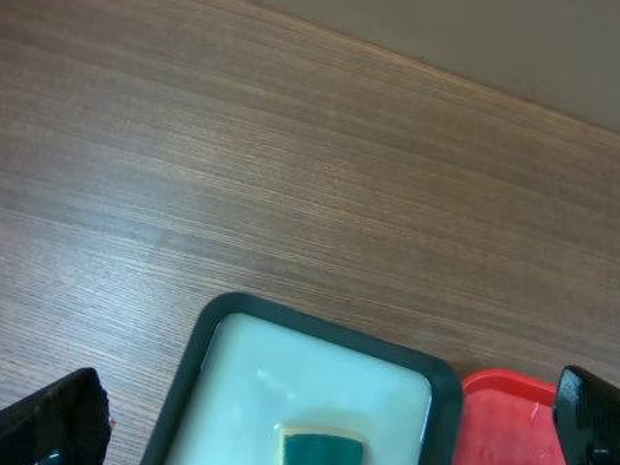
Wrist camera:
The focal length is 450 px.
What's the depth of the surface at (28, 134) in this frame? 38.1 cm from the camera.
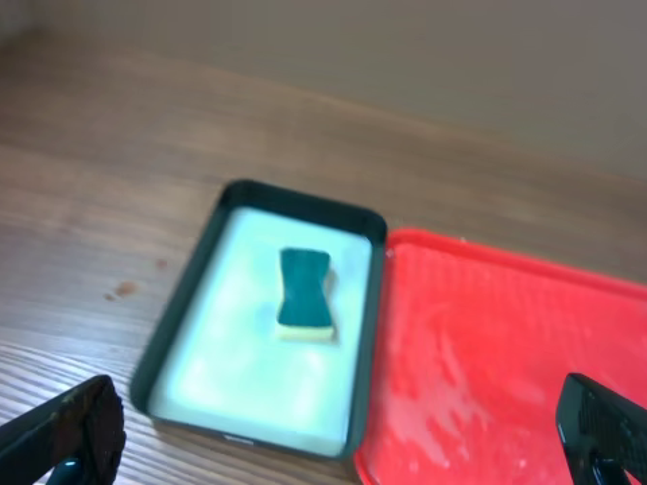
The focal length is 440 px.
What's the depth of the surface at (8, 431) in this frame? 7.0 cm from the camera.
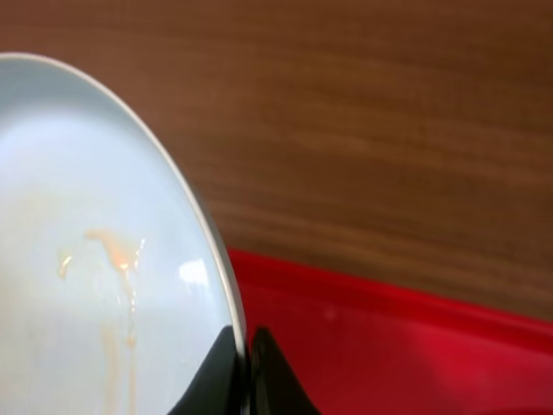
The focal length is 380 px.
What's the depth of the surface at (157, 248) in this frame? 10.8 cm from the camera.
